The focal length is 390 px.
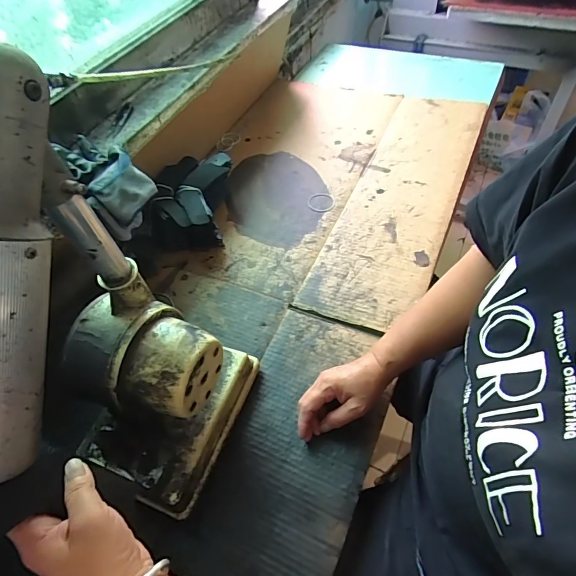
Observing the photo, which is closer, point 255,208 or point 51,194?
point 51,194

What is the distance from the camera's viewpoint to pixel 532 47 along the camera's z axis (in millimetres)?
1187

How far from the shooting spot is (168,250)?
2.429ft

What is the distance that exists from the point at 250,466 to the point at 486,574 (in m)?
0.278

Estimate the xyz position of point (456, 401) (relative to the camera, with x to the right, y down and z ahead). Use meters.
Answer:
(0.177, 0.120, 0.414)

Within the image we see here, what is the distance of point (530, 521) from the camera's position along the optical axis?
0.735 feet

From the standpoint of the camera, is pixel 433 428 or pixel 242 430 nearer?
pixel 433 428

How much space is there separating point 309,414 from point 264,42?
82.1 centimetres

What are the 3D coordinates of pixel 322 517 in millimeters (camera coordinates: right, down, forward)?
(41, 274, 470)

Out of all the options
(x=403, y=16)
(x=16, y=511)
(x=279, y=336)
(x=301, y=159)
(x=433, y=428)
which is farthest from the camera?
(x=403, y=16)

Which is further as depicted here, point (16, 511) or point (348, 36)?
point (348, 36)

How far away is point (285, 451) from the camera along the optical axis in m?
0.518

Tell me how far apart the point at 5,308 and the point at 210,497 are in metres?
0.363

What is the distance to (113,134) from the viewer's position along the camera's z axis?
0.724 m

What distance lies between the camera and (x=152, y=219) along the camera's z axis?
2.474 ft

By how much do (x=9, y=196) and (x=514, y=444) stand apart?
349 mm

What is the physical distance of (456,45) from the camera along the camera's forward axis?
1318 millimetres

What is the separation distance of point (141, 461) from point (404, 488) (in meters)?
0.326

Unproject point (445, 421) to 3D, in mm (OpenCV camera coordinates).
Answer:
(166, 141, 416)

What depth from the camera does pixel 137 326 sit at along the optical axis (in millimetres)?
410

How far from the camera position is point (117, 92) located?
29.65 inches

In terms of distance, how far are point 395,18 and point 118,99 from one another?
1.036 metres

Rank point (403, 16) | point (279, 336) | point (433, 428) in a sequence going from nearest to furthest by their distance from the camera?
point (433, 428)
point (279, 336)
point (403, 16)
